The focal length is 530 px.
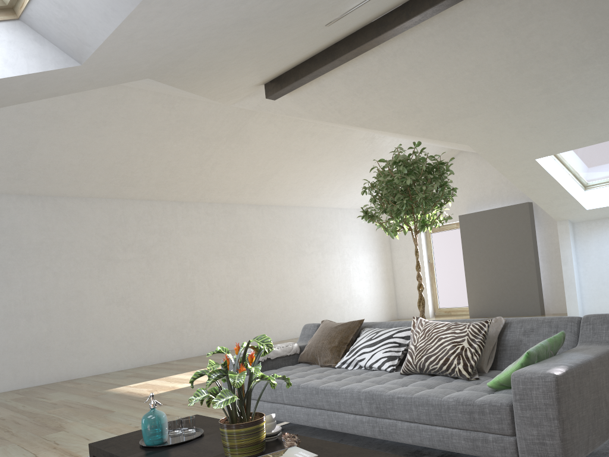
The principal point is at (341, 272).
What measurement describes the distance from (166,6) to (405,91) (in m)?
4.20

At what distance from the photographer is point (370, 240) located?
12.8 meters

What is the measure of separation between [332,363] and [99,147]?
5.41 meters

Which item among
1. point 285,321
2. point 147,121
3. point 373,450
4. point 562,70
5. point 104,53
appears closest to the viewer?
point 373,450

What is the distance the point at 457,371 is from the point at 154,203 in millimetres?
7502

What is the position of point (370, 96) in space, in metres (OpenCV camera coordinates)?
(0.38, -2.25, 6.75)

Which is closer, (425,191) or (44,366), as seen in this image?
(425,191)

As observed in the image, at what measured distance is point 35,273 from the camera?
7.69 metres

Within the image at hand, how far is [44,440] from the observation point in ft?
13.8

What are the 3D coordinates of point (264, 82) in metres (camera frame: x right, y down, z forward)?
(-0.96, -2.39, 6.65)

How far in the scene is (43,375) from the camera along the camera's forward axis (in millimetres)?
7647

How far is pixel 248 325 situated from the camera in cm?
1019

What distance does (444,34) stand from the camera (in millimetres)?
5524

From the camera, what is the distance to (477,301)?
37.2 ft

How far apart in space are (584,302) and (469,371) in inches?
288

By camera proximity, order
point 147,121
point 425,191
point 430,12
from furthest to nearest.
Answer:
point 147,121, point 430,12, point 425,191

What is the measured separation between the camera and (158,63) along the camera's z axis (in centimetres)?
386

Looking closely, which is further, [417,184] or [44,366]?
[44,366]

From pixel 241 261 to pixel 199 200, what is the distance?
1.41m

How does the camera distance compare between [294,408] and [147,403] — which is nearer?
[294,408]

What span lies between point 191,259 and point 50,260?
2299 millimetres

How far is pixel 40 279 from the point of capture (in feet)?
25.4

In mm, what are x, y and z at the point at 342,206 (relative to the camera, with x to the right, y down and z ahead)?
(28, -1522, 12155)
